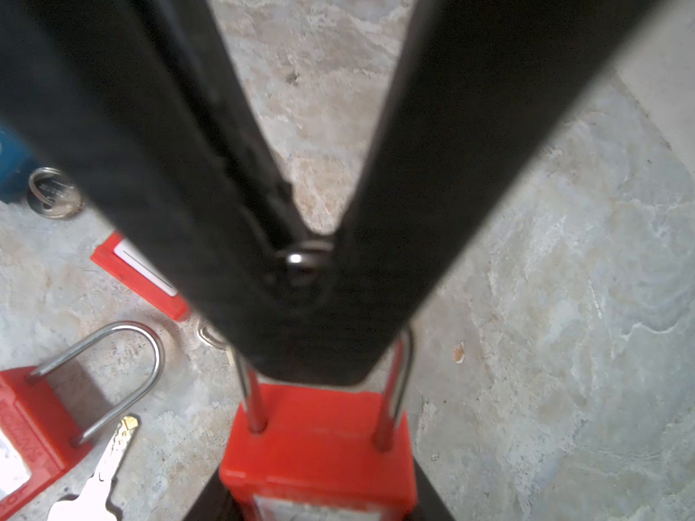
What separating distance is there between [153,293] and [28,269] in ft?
0.182

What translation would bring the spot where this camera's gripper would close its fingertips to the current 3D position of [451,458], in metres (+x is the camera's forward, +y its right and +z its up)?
(0.073, 0.069, -0.045)

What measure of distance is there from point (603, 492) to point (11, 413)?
1.027 ft

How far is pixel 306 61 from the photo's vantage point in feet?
0.583

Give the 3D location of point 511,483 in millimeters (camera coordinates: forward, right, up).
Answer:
(175, 94, -121)

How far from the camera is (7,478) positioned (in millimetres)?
75

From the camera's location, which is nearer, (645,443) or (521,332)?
(521,332)

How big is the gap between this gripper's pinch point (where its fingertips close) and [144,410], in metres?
0.074

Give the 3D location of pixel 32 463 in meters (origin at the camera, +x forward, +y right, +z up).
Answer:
(0.078, -0.102, -0.061)

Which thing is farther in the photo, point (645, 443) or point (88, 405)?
point (645, 443)

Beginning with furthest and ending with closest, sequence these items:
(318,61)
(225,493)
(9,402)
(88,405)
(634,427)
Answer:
(634,427), (318,61), (88,405), (9,402), (225,493)

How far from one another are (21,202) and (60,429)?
0.088m

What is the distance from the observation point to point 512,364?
19.3 cm

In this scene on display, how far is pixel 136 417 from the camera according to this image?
4.23 inches

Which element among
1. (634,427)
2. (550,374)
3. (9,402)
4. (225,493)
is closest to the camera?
(225,493)

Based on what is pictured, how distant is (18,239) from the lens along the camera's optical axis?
10.4 centimetres

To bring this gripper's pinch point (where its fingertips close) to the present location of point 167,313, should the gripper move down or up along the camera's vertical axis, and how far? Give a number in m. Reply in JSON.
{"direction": "up", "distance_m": 0.037}

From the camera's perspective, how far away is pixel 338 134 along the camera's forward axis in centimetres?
17.6

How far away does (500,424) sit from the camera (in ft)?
0.590

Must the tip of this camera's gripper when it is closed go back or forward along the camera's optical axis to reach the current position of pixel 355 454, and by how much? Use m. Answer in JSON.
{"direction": "back", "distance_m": 0.032}

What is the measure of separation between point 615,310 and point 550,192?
95 mm

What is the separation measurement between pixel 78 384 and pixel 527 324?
0.245 m

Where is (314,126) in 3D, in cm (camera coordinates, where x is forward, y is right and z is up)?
(17.1, -2.0, 7.0)

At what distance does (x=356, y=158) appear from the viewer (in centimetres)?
17.8

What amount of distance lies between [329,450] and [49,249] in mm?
136

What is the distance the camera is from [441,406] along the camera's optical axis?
166 mm
